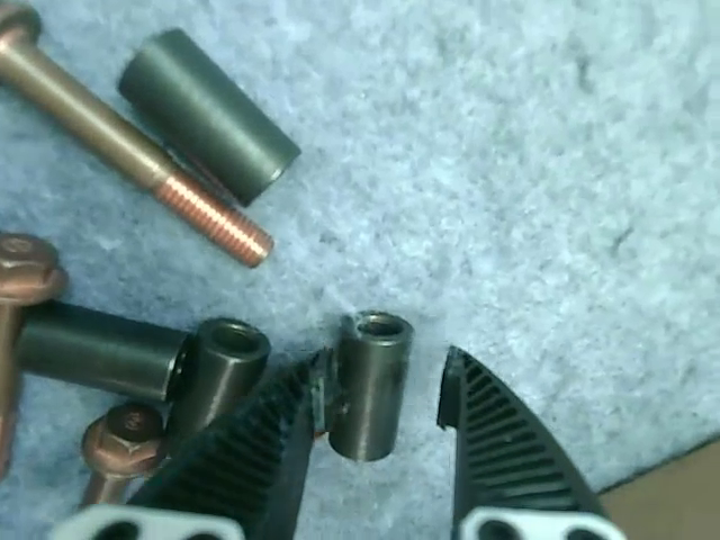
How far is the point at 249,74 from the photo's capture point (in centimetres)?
11.0

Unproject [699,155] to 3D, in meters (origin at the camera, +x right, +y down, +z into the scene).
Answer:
(0.077, -0.027, 0.120)

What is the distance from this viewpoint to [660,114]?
0.117 metres

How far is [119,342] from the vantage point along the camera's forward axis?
11.8 cm

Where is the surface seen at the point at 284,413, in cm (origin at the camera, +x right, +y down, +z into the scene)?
(-1.8, 2.9, 10.4)

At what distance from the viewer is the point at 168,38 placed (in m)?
0.096

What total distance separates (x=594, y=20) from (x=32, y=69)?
115 millimetres

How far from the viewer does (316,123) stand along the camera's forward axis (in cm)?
11.4

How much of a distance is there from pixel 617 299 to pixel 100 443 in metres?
0.134

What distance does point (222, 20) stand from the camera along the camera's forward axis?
0.107 meters

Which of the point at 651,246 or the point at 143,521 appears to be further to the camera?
the point at 651,246

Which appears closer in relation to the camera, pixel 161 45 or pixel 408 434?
pixel 161 45

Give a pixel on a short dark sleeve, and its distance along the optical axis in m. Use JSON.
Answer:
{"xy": [371, 395], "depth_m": 0.114}

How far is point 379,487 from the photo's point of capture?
150mm

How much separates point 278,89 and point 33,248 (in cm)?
6.5

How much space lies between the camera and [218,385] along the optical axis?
0.119 metres

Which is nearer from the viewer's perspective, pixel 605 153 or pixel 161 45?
pixel 161 45

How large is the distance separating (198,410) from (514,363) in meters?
0.082
